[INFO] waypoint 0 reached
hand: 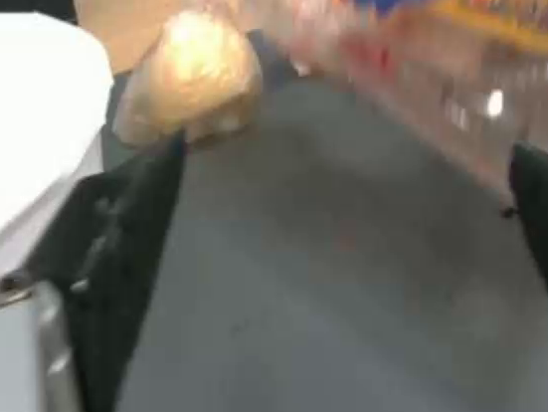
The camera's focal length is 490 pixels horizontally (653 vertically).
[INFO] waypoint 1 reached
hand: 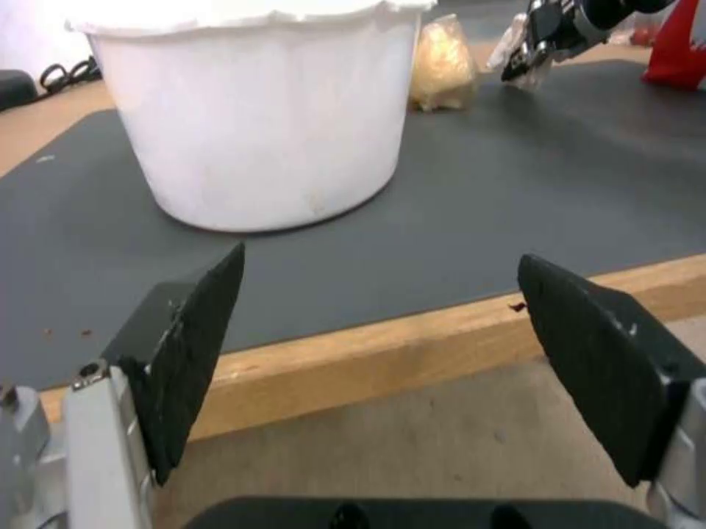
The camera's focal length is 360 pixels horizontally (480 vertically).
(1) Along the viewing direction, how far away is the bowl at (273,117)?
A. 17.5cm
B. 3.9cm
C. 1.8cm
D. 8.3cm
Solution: A
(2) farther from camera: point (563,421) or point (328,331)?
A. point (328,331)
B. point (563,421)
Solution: B
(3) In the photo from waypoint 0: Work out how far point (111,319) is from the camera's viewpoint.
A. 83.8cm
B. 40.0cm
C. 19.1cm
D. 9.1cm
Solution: D
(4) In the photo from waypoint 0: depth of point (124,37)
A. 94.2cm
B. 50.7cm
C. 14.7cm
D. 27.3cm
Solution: B
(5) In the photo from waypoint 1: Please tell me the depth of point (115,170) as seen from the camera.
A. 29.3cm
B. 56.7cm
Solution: A
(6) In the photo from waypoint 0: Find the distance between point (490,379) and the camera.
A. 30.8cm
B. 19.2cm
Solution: B
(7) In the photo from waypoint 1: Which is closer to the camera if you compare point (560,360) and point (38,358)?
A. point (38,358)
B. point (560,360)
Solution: B
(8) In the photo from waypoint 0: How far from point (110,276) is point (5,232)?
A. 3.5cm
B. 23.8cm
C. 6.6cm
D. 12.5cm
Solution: C
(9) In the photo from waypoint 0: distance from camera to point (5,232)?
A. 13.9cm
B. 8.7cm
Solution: A
